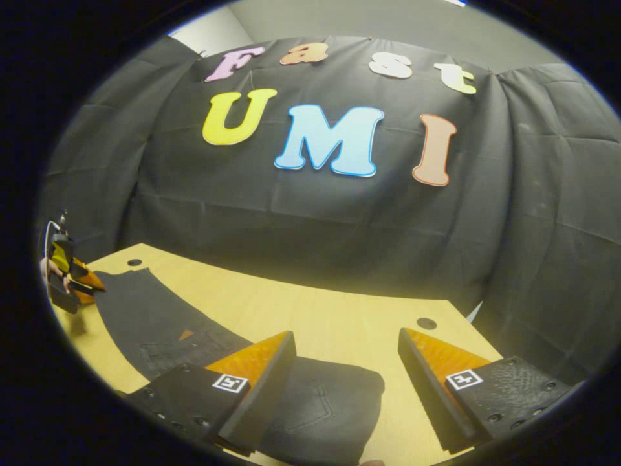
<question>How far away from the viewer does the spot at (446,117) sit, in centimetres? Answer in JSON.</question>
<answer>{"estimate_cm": 59.2}</answer>
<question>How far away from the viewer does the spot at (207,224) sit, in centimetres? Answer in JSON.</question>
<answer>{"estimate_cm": 85.9}</answer>
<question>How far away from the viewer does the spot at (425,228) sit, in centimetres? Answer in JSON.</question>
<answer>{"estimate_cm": 67.8}</answer>
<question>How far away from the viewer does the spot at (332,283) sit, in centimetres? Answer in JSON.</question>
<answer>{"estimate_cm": 76.9}</answer>
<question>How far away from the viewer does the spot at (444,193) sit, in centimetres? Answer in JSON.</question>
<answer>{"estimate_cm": 64.7}</answer>
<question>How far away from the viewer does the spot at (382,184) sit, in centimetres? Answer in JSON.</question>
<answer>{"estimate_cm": 67.6}</answer>
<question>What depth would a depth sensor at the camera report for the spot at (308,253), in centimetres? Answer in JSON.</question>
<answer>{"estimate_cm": 77.1}</answer>
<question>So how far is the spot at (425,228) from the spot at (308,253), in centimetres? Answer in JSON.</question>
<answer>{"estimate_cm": 43.6}</answer>
